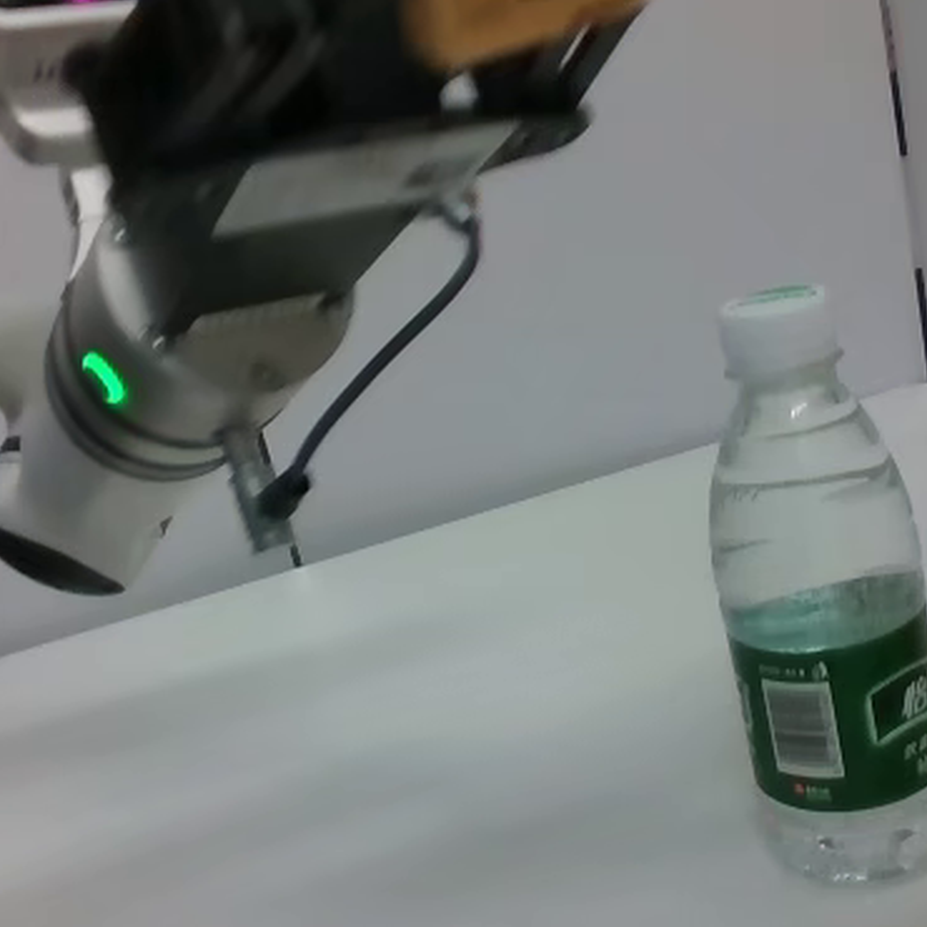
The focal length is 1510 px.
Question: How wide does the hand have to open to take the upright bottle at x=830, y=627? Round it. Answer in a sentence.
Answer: From the image, the width of the upright bottle at x=830, y=627 is estimated at 6 centimetres.

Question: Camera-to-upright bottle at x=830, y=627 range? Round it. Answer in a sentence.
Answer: The camera is separated from the upright bottle at x=830, y=627 by 43 centimetres.

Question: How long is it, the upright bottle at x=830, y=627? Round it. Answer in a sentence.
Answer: At its longest, the upright bottle at x=830, y=627 measures roughly 18 centimetres.

